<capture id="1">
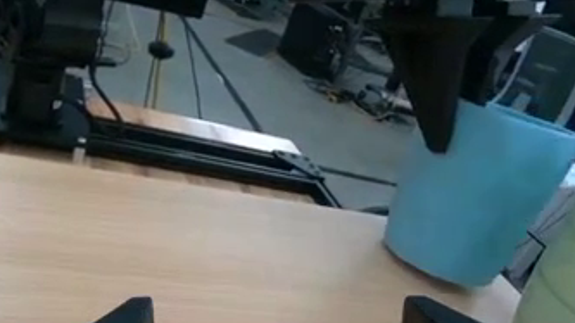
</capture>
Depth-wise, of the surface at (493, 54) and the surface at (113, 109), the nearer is the surface at (493, 54).
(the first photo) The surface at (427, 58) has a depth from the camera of 30 cm.
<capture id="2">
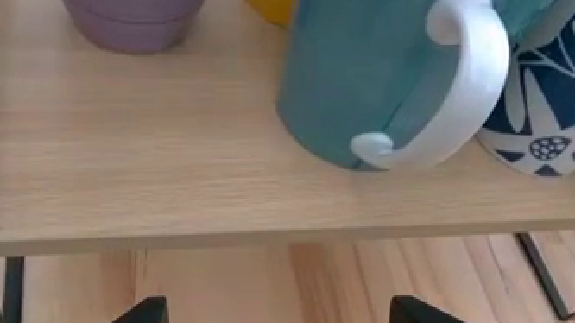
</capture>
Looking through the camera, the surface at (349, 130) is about 24 cm away.
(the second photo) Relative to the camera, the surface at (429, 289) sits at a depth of 41 cm.
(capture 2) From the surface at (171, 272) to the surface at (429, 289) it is 19 cm.
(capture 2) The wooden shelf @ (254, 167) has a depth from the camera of 25 cm.
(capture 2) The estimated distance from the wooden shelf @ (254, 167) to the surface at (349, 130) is 4 cm.
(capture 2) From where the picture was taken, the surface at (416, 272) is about 42 cm away.
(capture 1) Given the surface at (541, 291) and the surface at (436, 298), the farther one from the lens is the surface at (436, 298).
